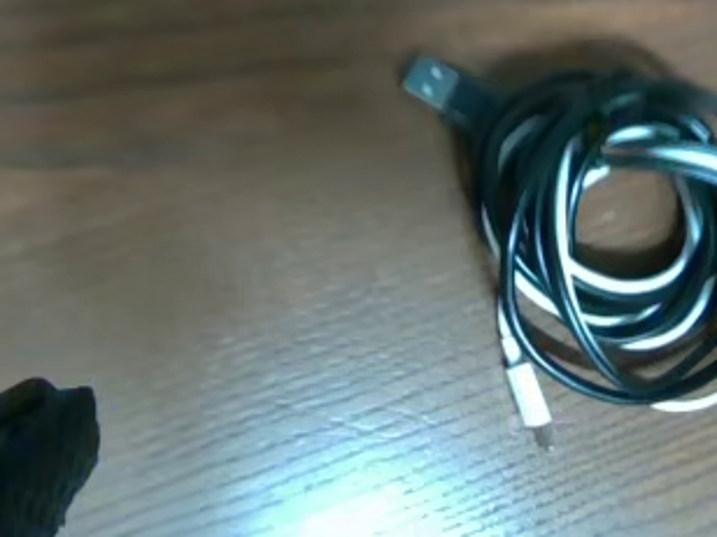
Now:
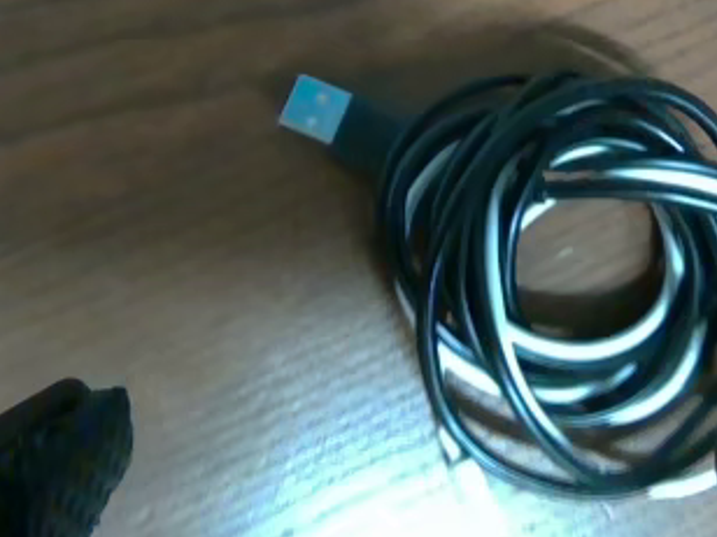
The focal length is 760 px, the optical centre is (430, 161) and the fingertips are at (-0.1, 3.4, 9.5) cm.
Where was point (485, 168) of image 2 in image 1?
[558, 139]
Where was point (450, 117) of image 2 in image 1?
[533, 98]
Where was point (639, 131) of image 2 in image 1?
[673, 121]
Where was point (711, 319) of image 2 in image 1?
out of view
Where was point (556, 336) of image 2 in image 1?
[604, 274]
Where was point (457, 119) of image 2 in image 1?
[538, 100]
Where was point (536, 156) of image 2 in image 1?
[597, 134]
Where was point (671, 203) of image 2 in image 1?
[695, 178]
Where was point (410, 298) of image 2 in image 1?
[496, 233]
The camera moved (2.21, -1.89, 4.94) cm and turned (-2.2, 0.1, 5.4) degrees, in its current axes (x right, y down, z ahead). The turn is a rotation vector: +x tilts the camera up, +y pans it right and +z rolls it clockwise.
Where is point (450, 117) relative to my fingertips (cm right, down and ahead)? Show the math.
Match in image 1: (533, 98)
Lens distortion: small
Corrected for the turn = (533, 98) rotated by (2.2, -0.1, -5.4) degrees = (524, 59)
Parallax in x = 524 − 450 = 74 px
Pixels from centre = 524 − 430 = 94 px
Depth = (focal length × move right − pixels from centre × move ahead) / parallax = (760 × 2.21 − 94 × 4.94) / 74 = (1679.6 − 464.36) / 74 = 1215.24 / 74 = 16.4 cm
Right of the camera = (x − centre x) × depth / focal length = (450 − 430) × 16.4 / 760 = 0.4 cm
Down from the camera = (y − centre y) × depth / focal length = (117 − 161) × 16.4 / 760 = -0.9 cm
Offset = (right, down, depth) − fingertips = (0.4, -0.9, 16.4) − (-0.1, 3.4, 9.5) = (0.5, -4.3, 6.9) cm
Would closing now pinch that exact spot? no
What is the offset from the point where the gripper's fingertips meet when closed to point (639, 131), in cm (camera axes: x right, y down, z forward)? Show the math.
Match in image 1: (673, 121)
Lens distortion: small
Corrected for the turn = (673, 121) rotated by (2.2, -0.1, -5.4) degrees = (666, 69)
Parallax in y = 69 − 131 = -62 px
Pixels from centre = 69 − 161 = -92 px
Depth = (focal length × move down − pixels from centre × move ahead) / parallax = (760 × (-1.89) − (-92) × 4.94) / (-62) = (-1436.4 − (-454.48)) / (-62) = -981.92 / (-62) = 15.8 cm
Right of the camera = (x − centre x) × depth / focal length = (639 − 430) × 15.8 / 760 = 4.3 cm
Down from the camera = (y − centre y) × depth / focal length = (131 − 161) × 15.8 / 760 = -0.6 cm
Offset = (right, down, depth) − fingertips = (4.3, -0.6, 15.8) − (-0.1, 3.4, 9.5) = (4.4, -4.0, 6.3) cm
Would closing now pinch that exact spot? no
